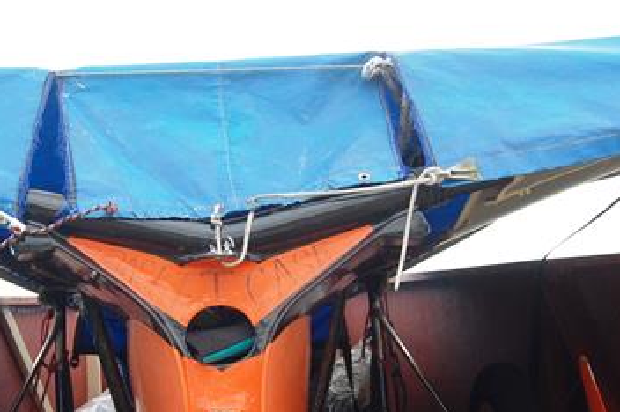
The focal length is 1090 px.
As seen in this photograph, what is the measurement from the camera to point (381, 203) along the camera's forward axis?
315cm

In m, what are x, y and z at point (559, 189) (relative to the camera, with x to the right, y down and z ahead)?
(0.88, -0.06, 3.99)

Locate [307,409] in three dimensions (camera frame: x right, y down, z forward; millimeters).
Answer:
(-11, 682, 3682)

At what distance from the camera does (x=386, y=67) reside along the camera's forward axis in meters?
3.18

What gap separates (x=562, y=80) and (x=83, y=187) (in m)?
1.37

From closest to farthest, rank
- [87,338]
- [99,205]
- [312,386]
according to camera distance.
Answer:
[99,205], [312,386], [87,338]

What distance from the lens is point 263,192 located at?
3022mm

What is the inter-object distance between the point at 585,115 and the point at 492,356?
272 cm

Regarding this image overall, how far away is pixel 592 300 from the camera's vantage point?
184 inches

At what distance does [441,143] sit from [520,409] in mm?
2025

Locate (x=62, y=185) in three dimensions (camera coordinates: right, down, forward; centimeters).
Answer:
(-71, -6, 309)

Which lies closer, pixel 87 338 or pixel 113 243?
pixel 113 243

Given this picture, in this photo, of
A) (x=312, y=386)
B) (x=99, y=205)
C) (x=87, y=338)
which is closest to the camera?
(x=99, y=205)

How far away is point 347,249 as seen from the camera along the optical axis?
3230mm

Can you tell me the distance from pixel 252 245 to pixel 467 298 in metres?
2.91

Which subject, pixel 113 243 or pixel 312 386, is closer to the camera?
pixel 113 243

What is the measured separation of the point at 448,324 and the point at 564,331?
1229mm

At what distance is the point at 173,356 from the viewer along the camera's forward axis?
3.07m

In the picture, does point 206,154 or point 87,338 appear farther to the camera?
point 87,338

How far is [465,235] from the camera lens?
4733mm

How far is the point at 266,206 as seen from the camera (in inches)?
119

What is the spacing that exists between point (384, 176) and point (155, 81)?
0.73m

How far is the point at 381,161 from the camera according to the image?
3089 millimetres
